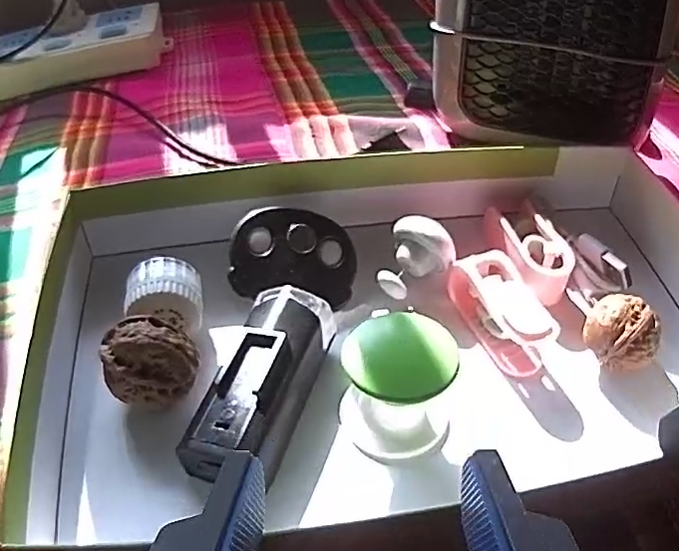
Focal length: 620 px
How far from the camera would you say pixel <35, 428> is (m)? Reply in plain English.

About 0.159 metres.

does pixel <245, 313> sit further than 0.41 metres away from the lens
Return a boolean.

False

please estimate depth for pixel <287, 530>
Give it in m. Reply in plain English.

Pixel <287, 530> sits about 0.129 metres away.

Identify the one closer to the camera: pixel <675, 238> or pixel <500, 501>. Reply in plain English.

The closer one is pixel <500, 501>.

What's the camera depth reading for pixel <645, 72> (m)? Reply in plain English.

I'd say 0.258 metres.

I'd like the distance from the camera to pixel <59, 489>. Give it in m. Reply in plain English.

I'd say 0.167 metres.

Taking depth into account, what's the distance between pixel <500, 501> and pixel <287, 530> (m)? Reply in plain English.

Best guess: 0.054 metres.

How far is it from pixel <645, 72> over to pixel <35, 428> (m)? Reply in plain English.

It's about 0.292 metres.

